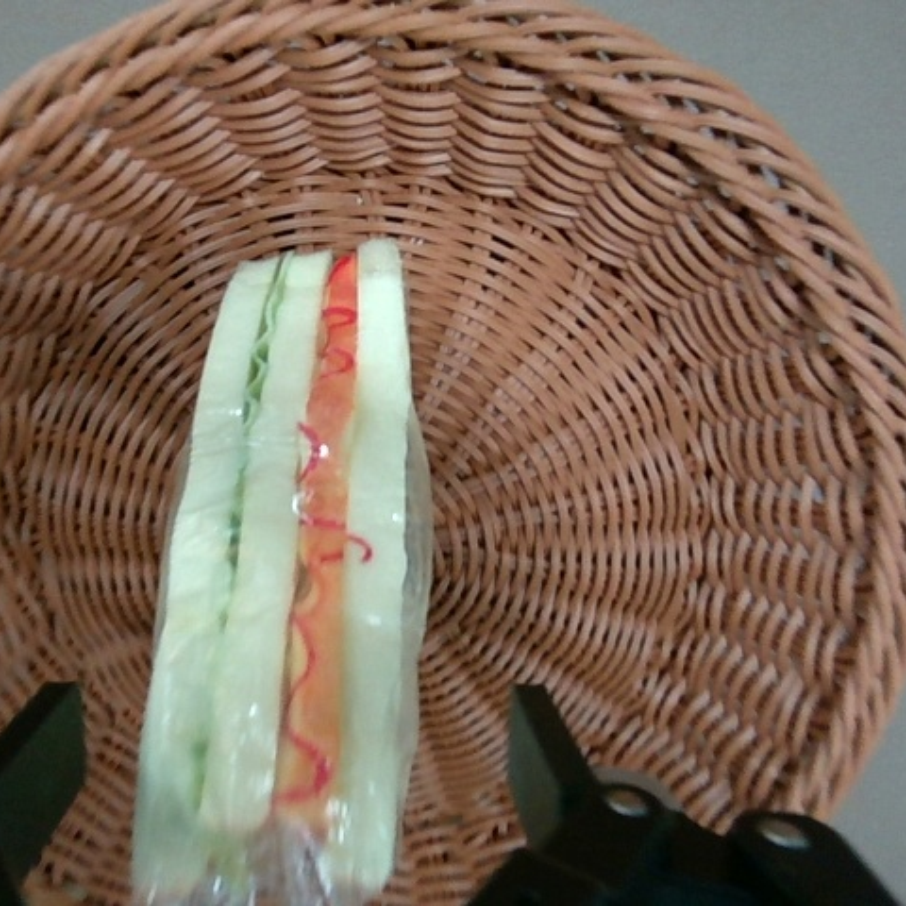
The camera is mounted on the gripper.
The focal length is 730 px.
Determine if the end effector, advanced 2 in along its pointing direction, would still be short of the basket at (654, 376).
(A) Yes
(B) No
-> A
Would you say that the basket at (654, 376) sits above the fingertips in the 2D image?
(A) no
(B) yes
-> B
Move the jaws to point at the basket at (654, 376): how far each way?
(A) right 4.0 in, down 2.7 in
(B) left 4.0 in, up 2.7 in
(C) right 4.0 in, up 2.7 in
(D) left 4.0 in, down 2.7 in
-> C
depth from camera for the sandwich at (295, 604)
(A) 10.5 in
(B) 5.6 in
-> B
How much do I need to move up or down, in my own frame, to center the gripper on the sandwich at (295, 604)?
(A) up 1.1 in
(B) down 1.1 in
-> A
